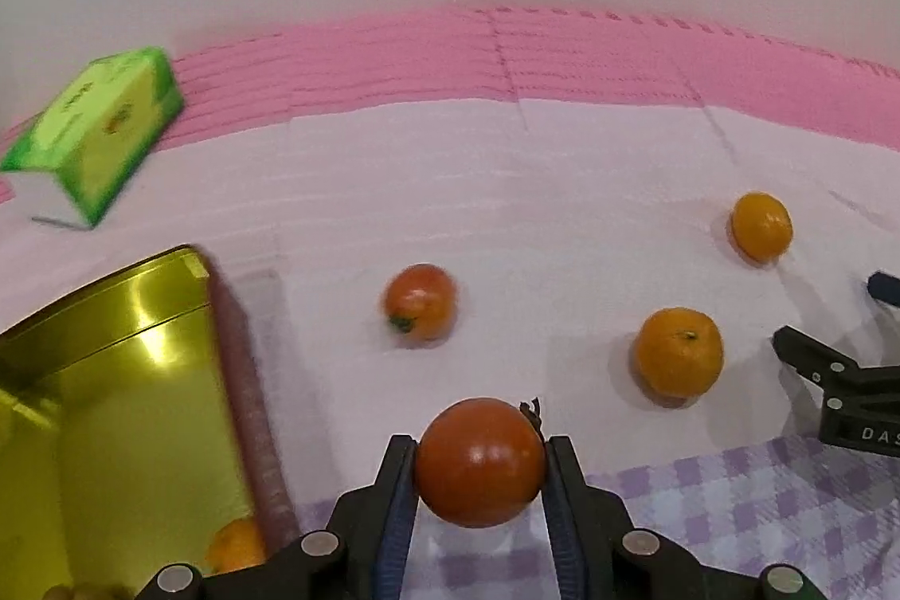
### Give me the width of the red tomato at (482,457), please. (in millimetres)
It's about 32 millimetres across.

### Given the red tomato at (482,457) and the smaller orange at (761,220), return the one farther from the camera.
The smaller orange is farther.

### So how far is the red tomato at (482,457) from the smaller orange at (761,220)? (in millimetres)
I'd say 215 millimetres.

